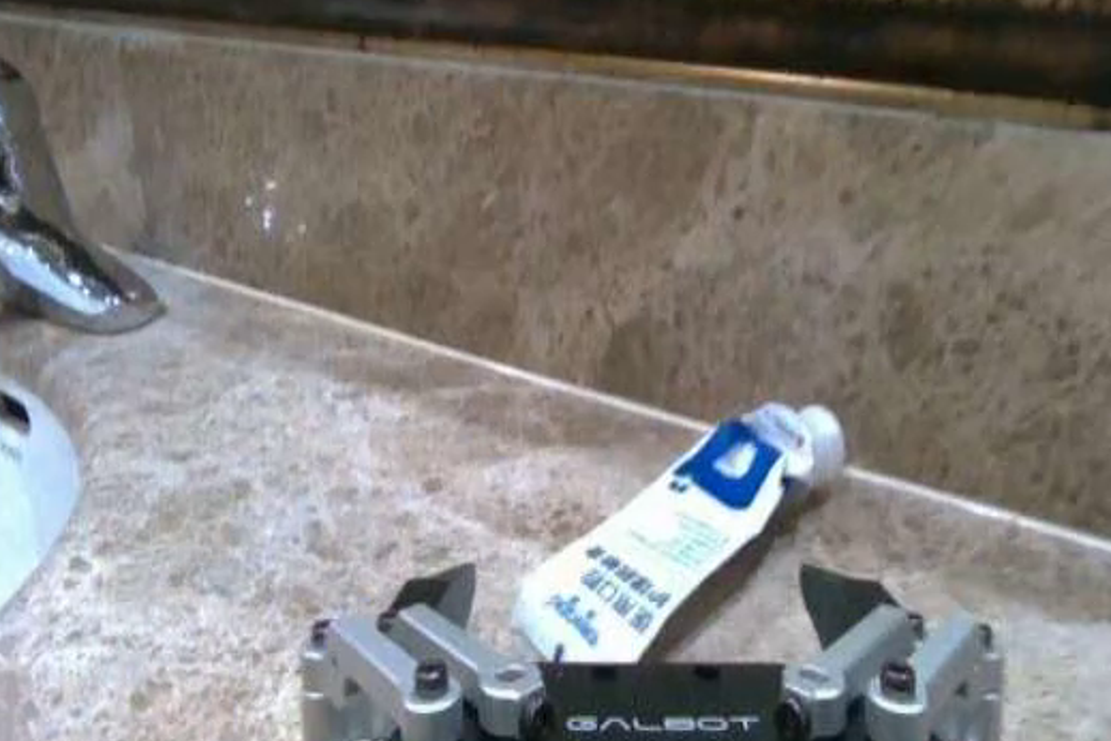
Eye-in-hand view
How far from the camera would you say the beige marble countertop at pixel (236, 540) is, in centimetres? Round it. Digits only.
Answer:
28
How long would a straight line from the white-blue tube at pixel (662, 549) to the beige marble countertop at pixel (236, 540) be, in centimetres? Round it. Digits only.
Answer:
17
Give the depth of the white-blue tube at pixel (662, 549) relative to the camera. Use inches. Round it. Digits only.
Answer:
10
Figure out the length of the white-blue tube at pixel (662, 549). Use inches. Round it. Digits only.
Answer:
6
